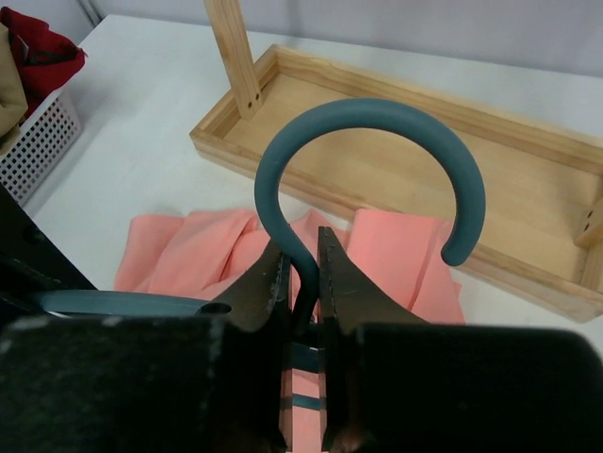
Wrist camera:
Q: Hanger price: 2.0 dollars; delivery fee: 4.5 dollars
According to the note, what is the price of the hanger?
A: 2.0 dollars
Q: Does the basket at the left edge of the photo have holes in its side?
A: Yes, the basket's side is covered in small holes.
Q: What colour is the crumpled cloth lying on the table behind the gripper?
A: Pink
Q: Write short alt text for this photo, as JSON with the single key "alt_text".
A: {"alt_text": "A black gripper holding a curved hook above a table with a cloth and a wooden frame"}
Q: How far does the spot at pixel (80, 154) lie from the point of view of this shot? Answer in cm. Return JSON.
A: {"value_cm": 54.3}
